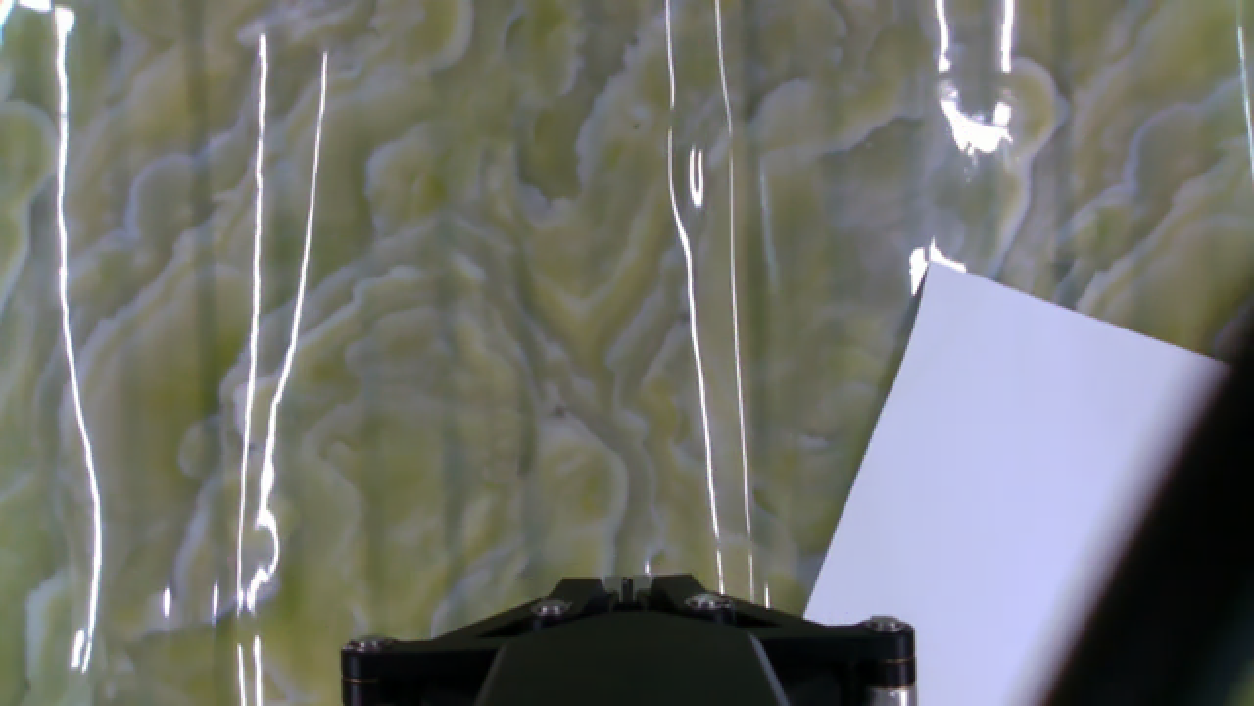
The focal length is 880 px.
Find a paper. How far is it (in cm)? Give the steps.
Pixel: (1043, 408)
Endpoints: (865, 458), (1121, 550)
Span in the image = √((1121 − 865)² + (550 − 458)²) = 272 px
Real span ≈ 14.6 cm
Depth = focal length × real span ÷ span in the image = 880 × 14.6 ÷ 272 = 47.2 cm
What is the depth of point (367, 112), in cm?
44.2
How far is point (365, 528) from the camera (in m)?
0.454
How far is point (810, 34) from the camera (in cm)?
44.6
